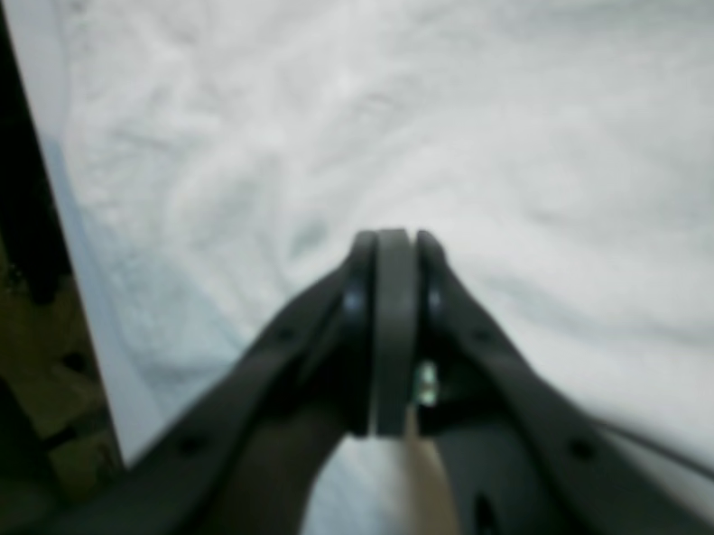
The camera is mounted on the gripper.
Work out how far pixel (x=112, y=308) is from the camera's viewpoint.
approx. 8.5 in
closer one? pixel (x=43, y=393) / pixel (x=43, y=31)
pixel (x=43, y=31)
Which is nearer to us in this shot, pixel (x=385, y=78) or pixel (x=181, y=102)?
pixel (x=385, y=78)
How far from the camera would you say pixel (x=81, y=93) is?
approx. 7.7 in
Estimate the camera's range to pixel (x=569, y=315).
approx. 4.8 in
